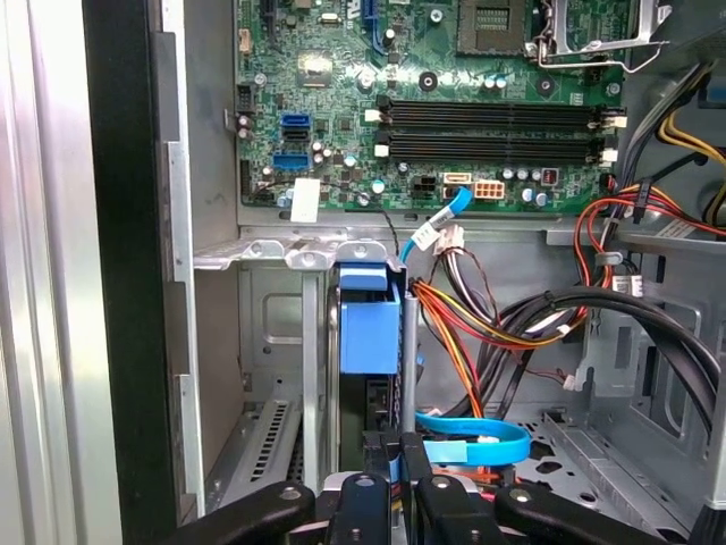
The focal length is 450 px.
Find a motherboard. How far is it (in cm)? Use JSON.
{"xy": [399, 102], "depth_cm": 27.6}
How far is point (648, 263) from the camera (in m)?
0.26
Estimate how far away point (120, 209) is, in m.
0.14
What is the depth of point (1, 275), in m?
0.13
